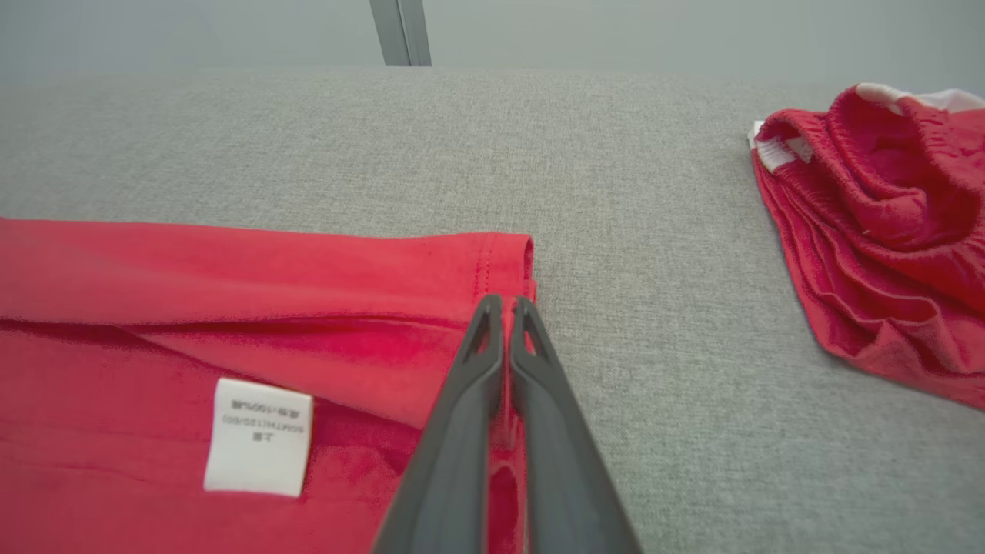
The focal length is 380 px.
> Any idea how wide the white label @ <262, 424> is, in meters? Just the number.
0.026
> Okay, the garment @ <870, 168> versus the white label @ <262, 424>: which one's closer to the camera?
white label
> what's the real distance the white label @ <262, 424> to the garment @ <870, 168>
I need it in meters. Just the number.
0.255
